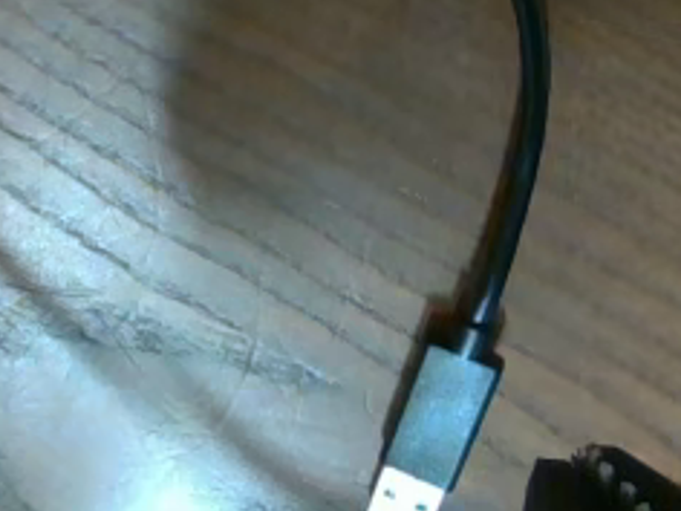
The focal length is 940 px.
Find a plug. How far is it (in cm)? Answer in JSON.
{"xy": [457, 382], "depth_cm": 17.2}
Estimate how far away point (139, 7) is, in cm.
16.6
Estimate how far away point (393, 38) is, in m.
0.164
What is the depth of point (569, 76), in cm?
16.3
